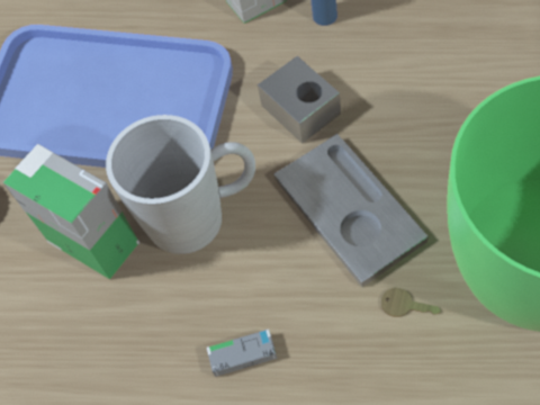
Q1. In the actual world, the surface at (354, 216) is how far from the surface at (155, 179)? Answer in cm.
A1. 18.2 cm.

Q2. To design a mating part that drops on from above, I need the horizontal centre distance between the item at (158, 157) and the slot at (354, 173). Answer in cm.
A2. 16.1 cm.

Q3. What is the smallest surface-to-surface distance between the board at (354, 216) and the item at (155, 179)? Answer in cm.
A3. 3.2 cm.

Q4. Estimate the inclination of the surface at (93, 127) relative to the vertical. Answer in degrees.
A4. 90 degrees.

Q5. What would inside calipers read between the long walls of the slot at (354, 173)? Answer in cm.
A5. 1.6 cm.

